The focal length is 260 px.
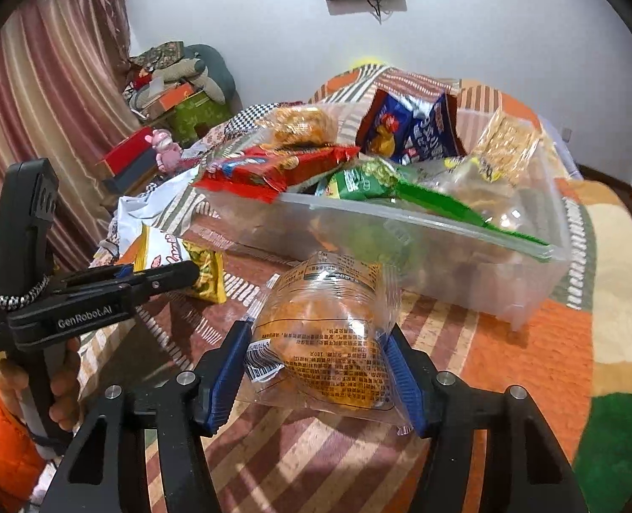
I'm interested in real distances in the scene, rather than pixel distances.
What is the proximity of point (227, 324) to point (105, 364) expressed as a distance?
0.474 ft

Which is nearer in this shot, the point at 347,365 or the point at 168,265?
the point at 347,365

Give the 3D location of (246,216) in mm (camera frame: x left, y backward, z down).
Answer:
(51, -188, -30)

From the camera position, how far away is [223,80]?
1312 mm

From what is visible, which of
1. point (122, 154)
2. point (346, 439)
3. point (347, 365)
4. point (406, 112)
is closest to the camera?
point (347, 365)

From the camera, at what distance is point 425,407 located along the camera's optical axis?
0.195ft

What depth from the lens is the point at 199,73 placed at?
123.2cm

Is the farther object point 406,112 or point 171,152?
point 171,152

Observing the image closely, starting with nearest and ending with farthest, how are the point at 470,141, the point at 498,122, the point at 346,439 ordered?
the point at 346,439 → the point at 498,122 → the point at 470,141

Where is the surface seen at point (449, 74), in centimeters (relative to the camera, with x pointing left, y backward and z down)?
(-73.4, -103.5, -100.8)

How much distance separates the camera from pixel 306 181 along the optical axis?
182 millimetres

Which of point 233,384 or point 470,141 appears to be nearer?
point 233,384

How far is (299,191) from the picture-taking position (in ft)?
0.594

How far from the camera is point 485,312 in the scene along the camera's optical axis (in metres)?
0.141

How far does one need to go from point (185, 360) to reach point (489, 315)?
213mm

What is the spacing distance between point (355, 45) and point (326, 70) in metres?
0.240

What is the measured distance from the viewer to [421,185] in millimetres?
113

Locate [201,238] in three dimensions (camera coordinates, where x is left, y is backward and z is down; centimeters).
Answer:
(12.7, -27.1, -2.0)

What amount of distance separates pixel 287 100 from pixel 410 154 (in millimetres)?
1607

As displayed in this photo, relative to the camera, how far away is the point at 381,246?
14.3 centimetres

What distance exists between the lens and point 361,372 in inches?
2.98

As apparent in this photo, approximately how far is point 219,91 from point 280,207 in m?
1.658

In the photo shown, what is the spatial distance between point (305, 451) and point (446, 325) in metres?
0.110
